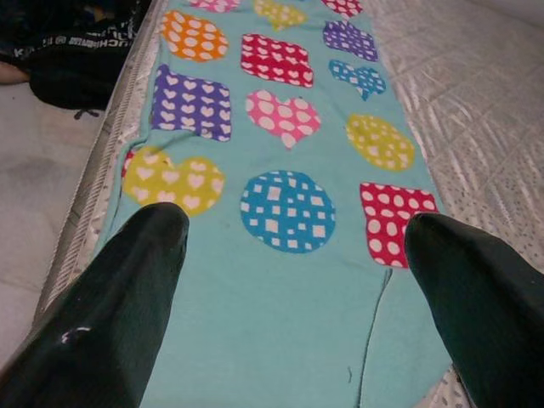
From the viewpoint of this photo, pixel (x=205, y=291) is 36 centimetres away.
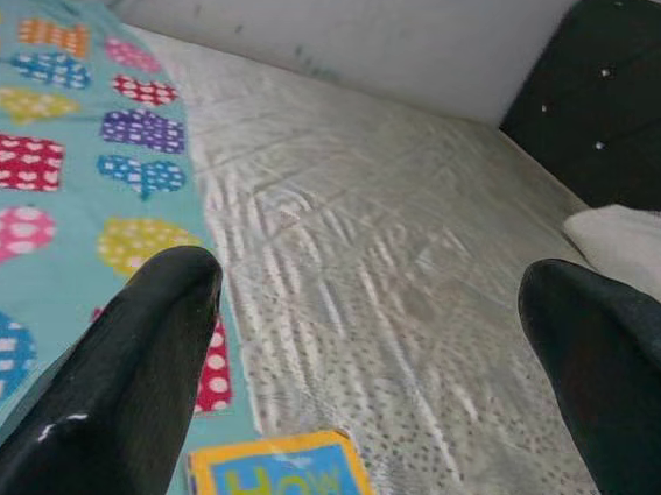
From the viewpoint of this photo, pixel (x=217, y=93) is 109 centimetres away.
